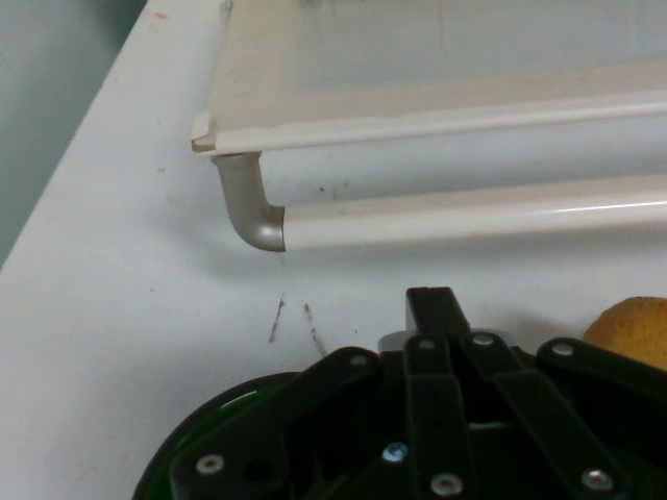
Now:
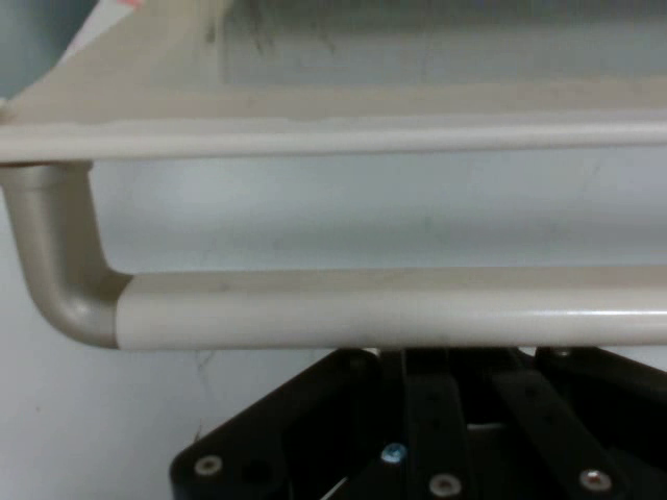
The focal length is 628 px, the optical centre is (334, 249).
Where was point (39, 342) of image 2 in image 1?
[143, 251]
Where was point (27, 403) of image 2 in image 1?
[141, 298]
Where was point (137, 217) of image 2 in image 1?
hidden
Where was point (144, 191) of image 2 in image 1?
hidden
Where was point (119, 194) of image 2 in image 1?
hidden
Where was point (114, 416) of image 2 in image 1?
[212, 302]
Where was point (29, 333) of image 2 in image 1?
[135, 246]
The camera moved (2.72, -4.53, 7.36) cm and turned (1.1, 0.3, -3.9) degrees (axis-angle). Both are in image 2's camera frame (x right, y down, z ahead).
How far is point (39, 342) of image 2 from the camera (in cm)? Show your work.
Match in image 1: (143, 251)
Lens distortion: small
Corrected for the turn = (143, 251) rotated by (-1.1, -0.3, 3.9) degrees = (139, 250)
Shift in x = 139 - 39 = 100 px
Pixels from centre = 139 - 334 = -195 px
Depth = (focal length * move right - pixels from centre * move ahead) / shift = (628 * 2.72 - (-195) * 7.36) / 100 = (1708.16 - (-1435.2)) / 100 = 3143.36 / 100 = 31.4 cm
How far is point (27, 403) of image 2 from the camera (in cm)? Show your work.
Match in image 1: (141, 298)
Lens distortion: small
Corrected for the turn = (141, 298) rotated by (-1.1, -0.3, 3.9) degrees = (134, 297)
Shift in x = 134 - 27 = 107 px
Pixels from centre = 134 - 334 = -200 px
Depth = (focal length * move right - pixels from centre * move ahead) / shift = (628 * 2.72 - (-200) * 7.36) / 107 = (1708.16 - (-1472)) / 107 = 3180.16 / 107 = 29.7 cm
